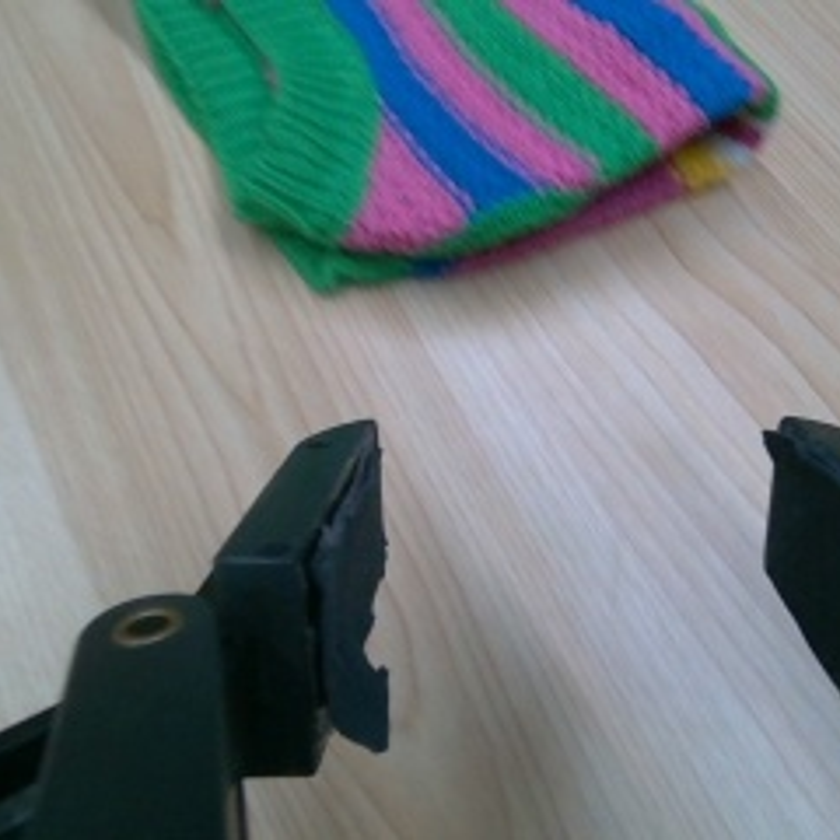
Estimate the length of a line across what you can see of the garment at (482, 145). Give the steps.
True size ≈ 13.8 cm
Edge pixels: (208, 145), (754, 145)
Size in the image = 754 - 208 = 546 px
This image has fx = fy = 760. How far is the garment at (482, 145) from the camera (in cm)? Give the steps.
Depth = focal length · true size / size in the image = 760 · 13.8 / 546 = 19.2 cm
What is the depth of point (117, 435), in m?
0.147
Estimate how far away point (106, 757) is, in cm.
5.3
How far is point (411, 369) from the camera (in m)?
0.164
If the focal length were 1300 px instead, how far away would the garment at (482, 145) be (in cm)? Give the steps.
Depth = focal length · true size / size in the image = 1300 · 13.8 / 546 = 32.9 cm
